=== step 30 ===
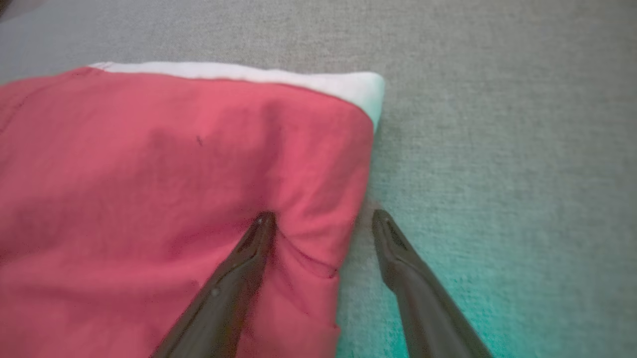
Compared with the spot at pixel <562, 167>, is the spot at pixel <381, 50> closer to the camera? No
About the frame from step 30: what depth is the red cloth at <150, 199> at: About 8.7 centimeters
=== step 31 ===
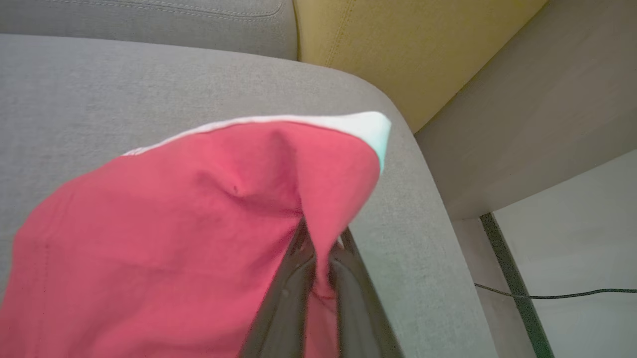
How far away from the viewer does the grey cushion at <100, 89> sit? About 18.8 centimeters
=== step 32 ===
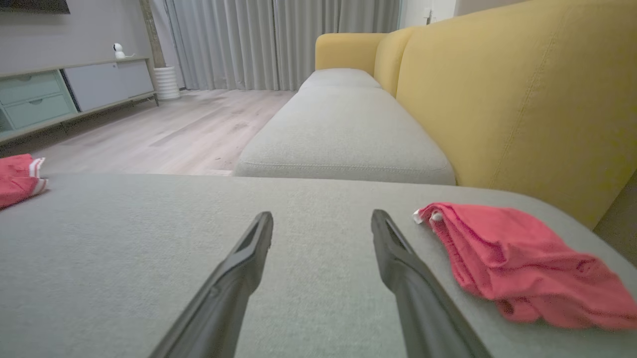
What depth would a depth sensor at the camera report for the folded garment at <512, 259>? About 18.9 centimeters
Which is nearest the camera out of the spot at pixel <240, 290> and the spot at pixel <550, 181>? The spot at pixel <240, 290>
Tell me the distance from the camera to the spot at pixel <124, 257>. About 25.6 centimeters
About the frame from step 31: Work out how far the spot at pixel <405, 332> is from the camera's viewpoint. About 17.4 centimeters
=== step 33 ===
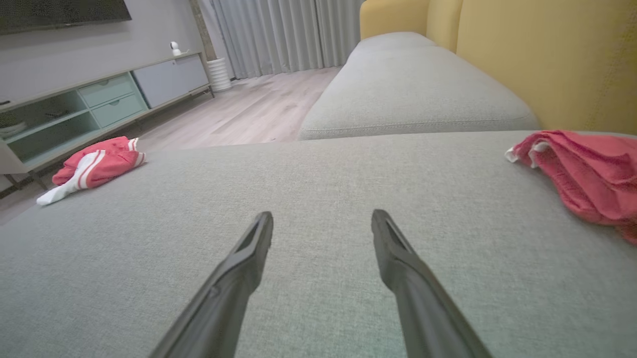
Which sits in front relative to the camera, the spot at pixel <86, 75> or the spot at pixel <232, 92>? The spot at pixel <86, 75>
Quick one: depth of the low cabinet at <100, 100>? About 173.4 centimeters
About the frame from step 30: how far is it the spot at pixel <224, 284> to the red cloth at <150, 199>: About 4.4 centimeters
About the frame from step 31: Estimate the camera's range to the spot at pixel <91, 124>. About 17.1 centimeters
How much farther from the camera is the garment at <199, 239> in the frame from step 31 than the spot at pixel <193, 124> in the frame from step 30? 5.7 centimeters
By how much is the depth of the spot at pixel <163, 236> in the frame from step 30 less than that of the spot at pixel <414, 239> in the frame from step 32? 19.5 centimeters
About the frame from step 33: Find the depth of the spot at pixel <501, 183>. About 25.1 centimeters
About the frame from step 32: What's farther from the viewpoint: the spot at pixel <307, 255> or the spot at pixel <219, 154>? The spot at pixel <219, 154>
